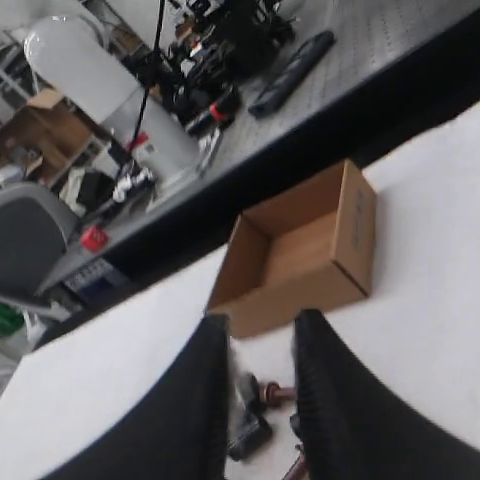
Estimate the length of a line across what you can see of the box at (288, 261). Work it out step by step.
Physical span ~ 16.9 cm
Edges: (208, 302), (374, 219)
Span in pixels = sqrt((374 - 208)**2 + (302 - 219)**2) = 186 px
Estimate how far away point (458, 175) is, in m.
0.42
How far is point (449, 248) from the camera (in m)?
0.37
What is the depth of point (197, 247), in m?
0.76
